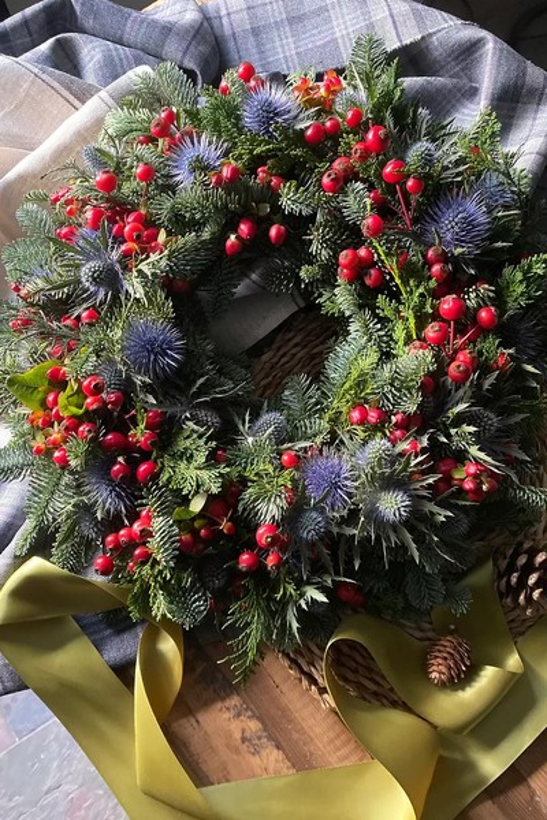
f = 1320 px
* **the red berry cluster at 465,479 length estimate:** 1.8 inches.
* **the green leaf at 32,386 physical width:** 1.1 inches.
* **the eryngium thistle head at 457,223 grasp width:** 2.1 inches.
